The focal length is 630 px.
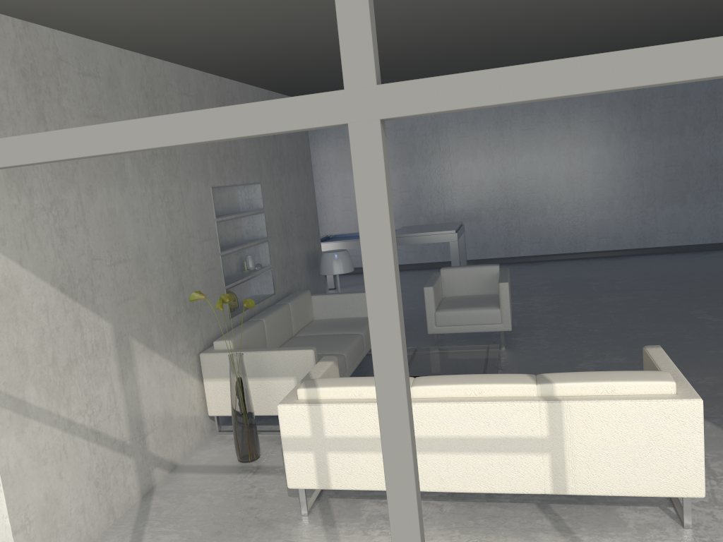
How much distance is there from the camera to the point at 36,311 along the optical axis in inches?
111

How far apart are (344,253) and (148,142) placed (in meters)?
5.18

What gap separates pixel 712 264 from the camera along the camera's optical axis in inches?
328

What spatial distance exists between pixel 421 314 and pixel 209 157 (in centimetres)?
348

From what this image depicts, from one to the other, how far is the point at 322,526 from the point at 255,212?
9.63ft

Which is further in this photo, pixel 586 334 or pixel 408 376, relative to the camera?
pixel 586 334

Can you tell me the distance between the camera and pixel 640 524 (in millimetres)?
2765

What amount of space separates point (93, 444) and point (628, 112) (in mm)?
8728

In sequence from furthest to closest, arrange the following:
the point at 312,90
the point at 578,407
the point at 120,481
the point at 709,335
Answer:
the point at 312,90, the point at 709,335, the point at 120,481, the point at 578,407

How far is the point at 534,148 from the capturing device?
9.67 m

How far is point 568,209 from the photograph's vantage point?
382 inches

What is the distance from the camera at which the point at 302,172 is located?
21.4 feet

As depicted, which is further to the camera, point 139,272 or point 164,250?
point 164,250

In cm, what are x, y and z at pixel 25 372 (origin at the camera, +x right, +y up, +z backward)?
(-147, -45, -274)

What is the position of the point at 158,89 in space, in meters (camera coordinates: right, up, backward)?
(-1.27, 1.14, -3.93)

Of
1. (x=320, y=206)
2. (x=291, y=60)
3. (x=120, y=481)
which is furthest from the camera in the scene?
(x=320, y=206)

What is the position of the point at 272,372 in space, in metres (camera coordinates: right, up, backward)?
(-0.57, -0.66, -4.05)

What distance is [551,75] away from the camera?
86cm

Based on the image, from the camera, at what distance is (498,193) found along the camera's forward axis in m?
9.91

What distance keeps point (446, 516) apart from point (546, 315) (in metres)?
3.97

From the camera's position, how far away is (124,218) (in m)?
3.51

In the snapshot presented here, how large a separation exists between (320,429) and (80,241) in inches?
59.8
